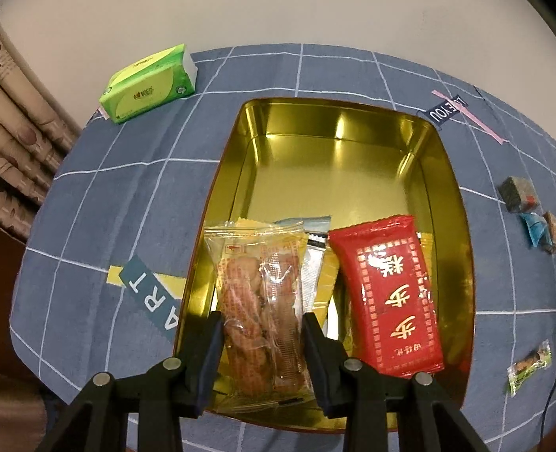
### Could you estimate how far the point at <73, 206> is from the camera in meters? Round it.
Looks like 0.23 m.

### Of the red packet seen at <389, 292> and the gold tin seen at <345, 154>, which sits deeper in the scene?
I'd go with the gold tin.

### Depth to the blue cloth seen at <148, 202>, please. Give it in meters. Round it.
The depth is 0.21 m.

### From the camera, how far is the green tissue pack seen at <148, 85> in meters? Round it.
0.26 m.

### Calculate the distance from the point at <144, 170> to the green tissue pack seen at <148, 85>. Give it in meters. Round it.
Roughly 0.14 m.

